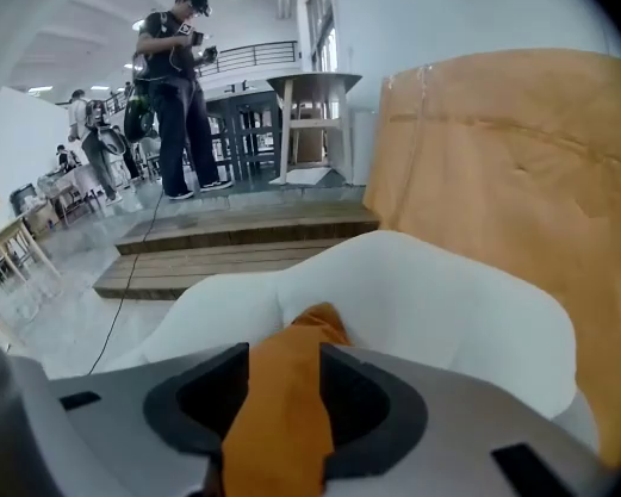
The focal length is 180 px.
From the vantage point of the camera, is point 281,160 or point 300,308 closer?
point 300,308

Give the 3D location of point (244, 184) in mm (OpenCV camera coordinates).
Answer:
(-530, -542, 1386)

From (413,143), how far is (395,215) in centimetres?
35.7

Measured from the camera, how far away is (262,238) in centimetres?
98.5

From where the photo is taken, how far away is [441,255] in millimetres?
194

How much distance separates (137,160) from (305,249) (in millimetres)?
3988

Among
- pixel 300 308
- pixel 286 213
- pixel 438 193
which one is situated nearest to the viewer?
pixel 300 308

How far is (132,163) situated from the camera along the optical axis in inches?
93.57

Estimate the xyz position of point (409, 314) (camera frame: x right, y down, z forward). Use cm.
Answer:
(10.5, 6.6, 17.4)

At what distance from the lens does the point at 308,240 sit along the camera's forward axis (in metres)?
1.02

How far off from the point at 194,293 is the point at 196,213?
117.4 cm

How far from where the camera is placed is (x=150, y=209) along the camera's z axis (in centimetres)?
110.5

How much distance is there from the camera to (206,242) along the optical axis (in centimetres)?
94.5

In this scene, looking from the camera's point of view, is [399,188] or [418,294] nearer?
[418,294]

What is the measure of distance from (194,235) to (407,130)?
1.24 meters

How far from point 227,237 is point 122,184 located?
3496 millimetres

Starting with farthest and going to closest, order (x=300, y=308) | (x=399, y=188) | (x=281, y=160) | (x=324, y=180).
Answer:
(x=324, y=180), (x=281, y=160), (x=399, y=188), (x=300, y=308)

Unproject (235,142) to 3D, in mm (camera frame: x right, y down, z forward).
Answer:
(-628, -945, 1371)

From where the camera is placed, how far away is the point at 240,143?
1.39 metres

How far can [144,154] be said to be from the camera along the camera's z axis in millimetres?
2343

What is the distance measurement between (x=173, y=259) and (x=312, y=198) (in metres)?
0.98

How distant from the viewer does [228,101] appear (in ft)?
3.88

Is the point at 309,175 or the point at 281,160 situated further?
the point at 309,175
